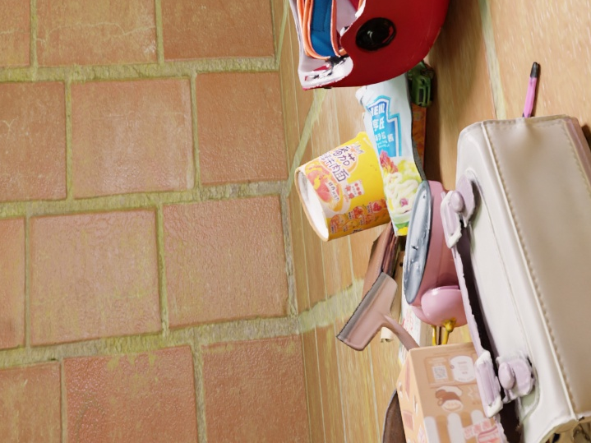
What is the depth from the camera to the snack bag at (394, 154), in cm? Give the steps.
Edges: (365, 85), (407, 234)
Physical size across the view ≈ 17.8 cm
Apparent size = √((407 - 365)² + (234 - 85)²) = 155 px
Focal length ≈ 750 px
Depth = focal length × physical size / apparent size = 750 × 17.8 / 155 = 86.1 cm
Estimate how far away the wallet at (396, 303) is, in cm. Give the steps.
Edges: (403, 251), (383, 343)
Physical size across the view ≈ 12.5 cm
Apparent size = √((403 - 383)² + (343 - 251)²) = 94 px
Depth = focal length × physical size / apparent size = 750 × 12.5 / 94 = 99.7 cm
